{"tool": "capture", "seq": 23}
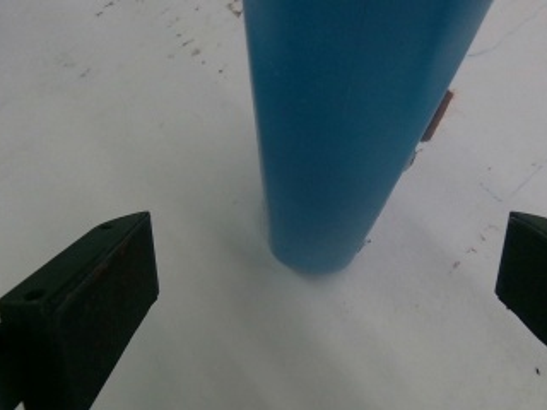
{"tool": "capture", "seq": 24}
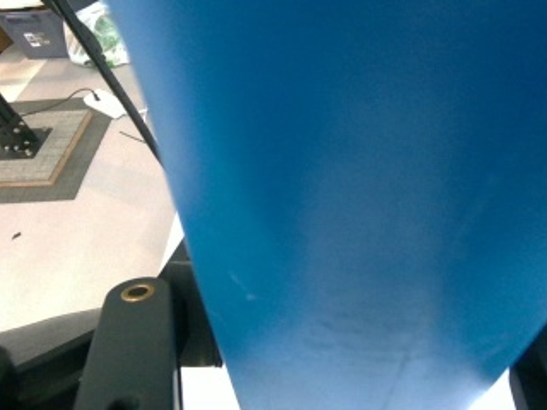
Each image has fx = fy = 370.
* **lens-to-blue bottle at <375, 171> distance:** 4.0 cm.
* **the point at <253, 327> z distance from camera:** 6.5 cm.
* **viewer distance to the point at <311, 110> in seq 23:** 8.6 cm.
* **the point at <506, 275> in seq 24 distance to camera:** 5.0 cm.
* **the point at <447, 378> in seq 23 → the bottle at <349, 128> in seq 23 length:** 12.9 cm.
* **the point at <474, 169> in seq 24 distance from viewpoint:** 3.9 cm.
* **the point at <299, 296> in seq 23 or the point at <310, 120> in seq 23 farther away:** The point at <299, 296> in seq 23.
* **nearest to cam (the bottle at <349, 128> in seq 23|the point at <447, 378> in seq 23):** The bottle at <349, 128> in seq 23.
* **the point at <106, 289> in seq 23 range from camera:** 7.3 cm.
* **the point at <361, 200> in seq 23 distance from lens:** 11.8 cm.
